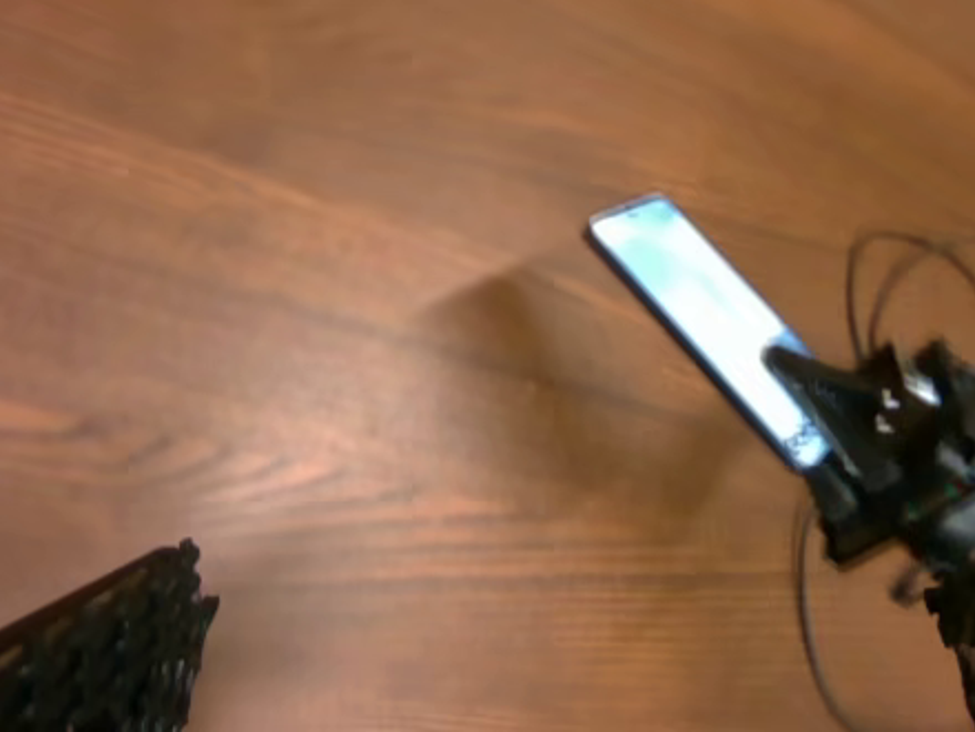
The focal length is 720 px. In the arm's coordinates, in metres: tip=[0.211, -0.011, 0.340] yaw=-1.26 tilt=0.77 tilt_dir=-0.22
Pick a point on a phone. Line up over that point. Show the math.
Phone: at (654, 247)
Where the gripper would land: (276, 500)
Error right in the picture ~ 0.162 m
Error up in the picture ~ 0.133 m
Picture right, in the arm's axes = (cos(yaw), sin(yaw)) = (cos(-1.26), sin(-1.26)) = (0.306, -0.952)
Picture up, in the arm's axes = (-sin(yaw), cos(yaw)) = (0.952, 0.306)
Move = error right * picture right + error up * picture up = 0.162 * (0.306, -0.952) + 0.133 * (0.952, 0.306) = (0.176, -0.114) m
Target = tip + move = (0.211, -0.011) + (0.176, -0.114) = (0.387, -0.125) m
Length of the move = sqrt(0.176**2 + (-0.114)**2) = 0.210 m
Lined up before the move (within 0.02 m)? 0.210 >= 0.02, so no
